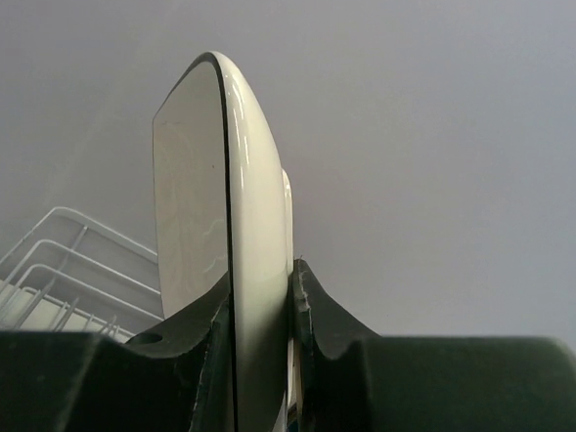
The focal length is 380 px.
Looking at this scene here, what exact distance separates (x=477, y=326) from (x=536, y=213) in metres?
0.18

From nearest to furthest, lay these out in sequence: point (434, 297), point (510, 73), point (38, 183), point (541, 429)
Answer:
point (541, 429) → point (38, 183) → point (510, 73) → point (434, 297)

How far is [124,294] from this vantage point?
426 millimetres

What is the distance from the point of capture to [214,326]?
0.08 meters

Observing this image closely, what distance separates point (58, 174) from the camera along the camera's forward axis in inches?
14.61

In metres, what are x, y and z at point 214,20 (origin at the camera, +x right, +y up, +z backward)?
(-0.065, 0.173, -0.340)

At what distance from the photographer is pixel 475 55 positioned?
1.268ft

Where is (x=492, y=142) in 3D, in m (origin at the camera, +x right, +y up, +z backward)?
(0.231, 0.083, -0.432)

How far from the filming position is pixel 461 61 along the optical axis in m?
0.39

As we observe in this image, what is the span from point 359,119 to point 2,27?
32.4 centimetres

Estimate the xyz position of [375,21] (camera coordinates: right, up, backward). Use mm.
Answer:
(82, 182, -362)

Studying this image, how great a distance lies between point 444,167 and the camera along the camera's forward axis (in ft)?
1.43

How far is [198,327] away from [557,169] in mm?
515

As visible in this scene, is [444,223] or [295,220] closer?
[295,220]

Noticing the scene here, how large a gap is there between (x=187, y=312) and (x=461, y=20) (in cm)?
40.0

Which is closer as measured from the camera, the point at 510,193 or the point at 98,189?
the point at 98,189

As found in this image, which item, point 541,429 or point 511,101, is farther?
point 511,101

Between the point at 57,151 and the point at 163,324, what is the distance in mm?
350

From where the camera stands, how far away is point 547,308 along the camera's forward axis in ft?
1.82

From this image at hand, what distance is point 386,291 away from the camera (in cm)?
49.6

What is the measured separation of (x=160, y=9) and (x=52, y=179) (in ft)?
0.63

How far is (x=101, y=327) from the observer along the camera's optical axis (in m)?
0.42

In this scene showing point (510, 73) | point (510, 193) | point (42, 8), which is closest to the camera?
point (42, 8)
